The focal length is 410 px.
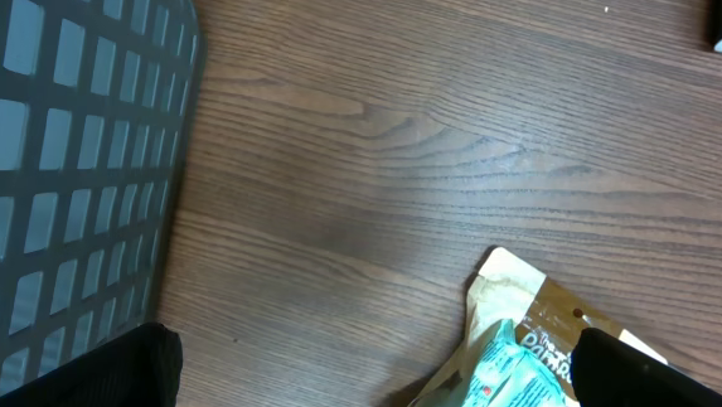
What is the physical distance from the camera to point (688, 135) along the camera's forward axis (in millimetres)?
309

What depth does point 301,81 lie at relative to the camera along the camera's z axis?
0.327 metres

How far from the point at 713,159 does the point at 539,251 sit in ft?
0.498

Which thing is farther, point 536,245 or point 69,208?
point 536,245

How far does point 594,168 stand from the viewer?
1.038 ft

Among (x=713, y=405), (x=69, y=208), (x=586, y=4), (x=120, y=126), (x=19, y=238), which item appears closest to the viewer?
(x=713, y=405)

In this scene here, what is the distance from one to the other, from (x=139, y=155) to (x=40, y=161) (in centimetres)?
8.6

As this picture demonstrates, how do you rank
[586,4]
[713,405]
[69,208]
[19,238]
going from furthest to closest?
[586,4] → [69,208] → [19,238] → [713,405]

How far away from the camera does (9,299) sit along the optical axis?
172 millimetres

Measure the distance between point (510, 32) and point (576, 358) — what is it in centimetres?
28.4

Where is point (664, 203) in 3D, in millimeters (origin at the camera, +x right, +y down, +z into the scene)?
(241, 0, 315)

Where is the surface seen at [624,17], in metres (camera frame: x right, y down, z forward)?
(0.203, -0.144, 0.306)

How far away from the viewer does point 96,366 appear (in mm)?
72

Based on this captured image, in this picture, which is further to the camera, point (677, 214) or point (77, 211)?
point (677, 214)

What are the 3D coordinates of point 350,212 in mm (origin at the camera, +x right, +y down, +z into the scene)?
(-8, 7, 333)

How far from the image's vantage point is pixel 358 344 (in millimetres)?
343

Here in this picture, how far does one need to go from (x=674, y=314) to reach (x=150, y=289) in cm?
42.2

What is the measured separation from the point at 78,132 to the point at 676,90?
39.7 centimetres

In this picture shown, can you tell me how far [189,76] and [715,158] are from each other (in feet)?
1.342

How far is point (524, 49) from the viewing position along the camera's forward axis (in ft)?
1.027

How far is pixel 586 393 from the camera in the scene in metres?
0.088

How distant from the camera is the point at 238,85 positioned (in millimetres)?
331

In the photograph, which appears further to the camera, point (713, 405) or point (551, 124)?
point (551, 124)
